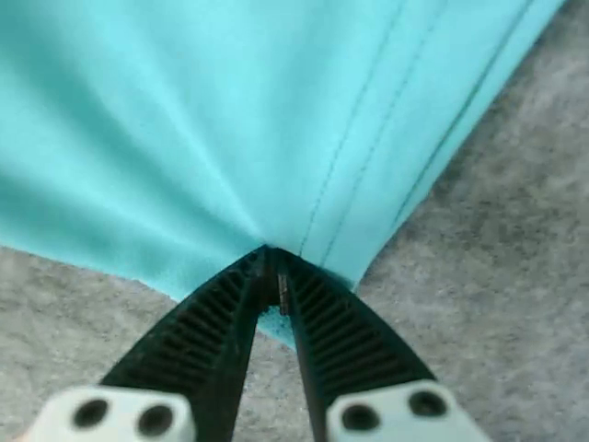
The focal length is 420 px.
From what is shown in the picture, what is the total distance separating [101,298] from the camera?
0.498 ft

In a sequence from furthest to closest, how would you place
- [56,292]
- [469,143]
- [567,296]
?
[56,292], [567,296], [469,143]

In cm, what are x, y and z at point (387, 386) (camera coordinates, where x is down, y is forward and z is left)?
(3.3, 8.1, -1.9)

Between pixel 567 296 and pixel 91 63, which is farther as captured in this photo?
pixel 567 296

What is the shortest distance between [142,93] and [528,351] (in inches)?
5.79

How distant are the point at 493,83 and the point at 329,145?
0.132 feet

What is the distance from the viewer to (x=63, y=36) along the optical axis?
0.103 m

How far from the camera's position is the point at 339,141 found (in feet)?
0.353

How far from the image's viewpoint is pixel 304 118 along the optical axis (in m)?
0.106

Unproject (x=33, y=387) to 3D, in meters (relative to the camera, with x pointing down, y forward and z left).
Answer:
(0.076, 0.185, 0.113)

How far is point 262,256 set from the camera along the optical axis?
122 millimetres

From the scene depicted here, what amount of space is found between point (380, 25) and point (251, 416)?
158mm

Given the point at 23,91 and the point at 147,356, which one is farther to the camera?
the point at 23,91

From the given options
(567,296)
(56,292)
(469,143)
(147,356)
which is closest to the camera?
(147,356)

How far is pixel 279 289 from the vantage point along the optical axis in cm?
12.2

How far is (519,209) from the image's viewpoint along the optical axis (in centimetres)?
11.6

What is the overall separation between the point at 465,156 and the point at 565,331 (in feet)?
0.243

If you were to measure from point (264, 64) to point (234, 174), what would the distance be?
31 mm

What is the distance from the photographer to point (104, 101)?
11.0 centimetres

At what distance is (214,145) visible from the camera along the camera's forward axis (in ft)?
0.372

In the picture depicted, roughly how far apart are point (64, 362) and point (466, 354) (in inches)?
6.19

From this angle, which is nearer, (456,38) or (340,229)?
(456,38)

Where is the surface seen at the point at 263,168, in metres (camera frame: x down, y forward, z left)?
(-0.013, 0.115, 0.007)
